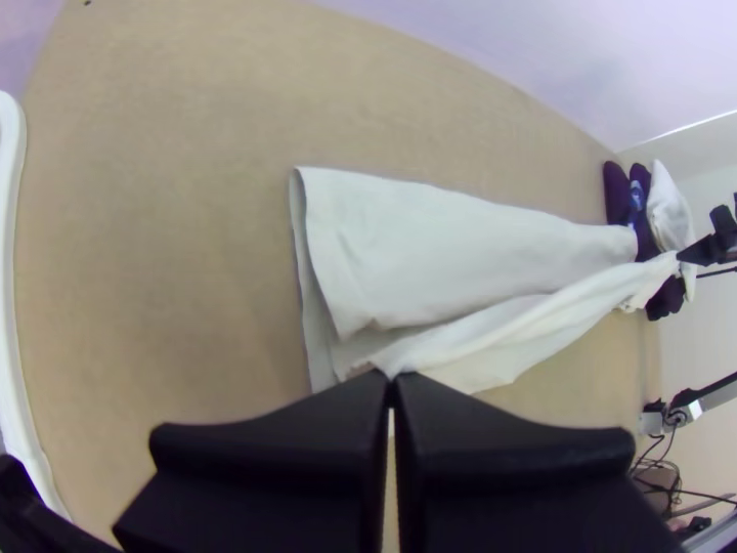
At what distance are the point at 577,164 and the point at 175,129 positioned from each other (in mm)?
631

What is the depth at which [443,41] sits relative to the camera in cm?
49.4

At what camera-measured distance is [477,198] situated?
1.085ft

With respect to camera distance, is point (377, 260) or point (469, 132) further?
point (469, 132)

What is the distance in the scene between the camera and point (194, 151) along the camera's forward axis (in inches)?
7.84

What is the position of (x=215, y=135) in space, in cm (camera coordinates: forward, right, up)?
(20.8, -10.4, 9.4)

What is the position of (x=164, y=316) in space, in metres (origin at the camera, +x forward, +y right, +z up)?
(0.176, -0.116, -0.022)

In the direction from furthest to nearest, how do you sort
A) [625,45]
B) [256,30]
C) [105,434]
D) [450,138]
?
[625,45] → [450,138] → [256,30] → [105,434]

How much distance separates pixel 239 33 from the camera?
227 millimetres

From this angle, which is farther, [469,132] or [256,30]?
[469,132]

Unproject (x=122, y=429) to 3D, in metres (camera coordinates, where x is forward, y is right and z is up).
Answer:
(0.148, -0.139, -0.084)

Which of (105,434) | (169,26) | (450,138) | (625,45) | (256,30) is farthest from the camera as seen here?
(625,45)

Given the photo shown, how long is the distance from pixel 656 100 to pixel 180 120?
1.11 meters

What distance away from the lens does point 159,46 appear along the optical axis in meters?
0.19

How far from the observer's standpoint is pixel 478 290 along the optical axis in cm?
29.5

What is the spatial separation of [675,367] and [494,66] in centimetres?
159.8

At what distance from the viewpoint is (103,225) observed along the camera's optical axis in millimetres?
162

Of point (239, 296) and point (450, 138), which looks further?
point (450, 138)

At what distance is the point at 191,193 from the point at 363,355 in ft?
0.51

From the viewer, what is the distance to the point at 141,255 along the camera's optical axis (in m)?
0.17

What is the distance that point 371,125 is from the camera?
28.3 centimetres

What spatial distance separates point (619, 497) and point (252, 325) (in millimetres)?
201

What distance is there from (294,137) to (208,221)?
9.1 cm
